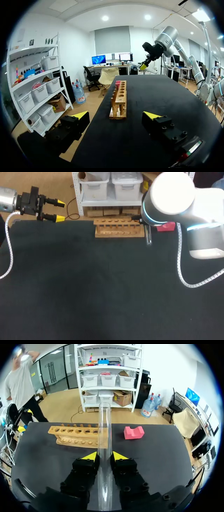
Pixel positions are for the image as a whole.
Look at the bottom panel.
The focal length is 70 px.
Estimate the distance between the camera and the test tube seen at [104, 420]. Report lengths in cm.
12.4 centimeters.
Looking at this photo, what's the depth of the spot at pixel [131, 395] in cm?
143.1 centimeters.
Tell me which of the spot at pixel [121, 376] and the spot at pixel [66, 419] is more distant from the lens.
The spot at pixel [66, 419].
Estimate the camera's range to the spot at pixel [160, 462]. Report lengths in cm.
22.8 centimeters.
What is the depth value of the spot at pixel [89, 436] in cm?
22.1 centimeters.
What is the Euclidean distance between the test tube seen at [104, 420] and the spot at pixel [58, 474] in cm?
27.1 centimeters.
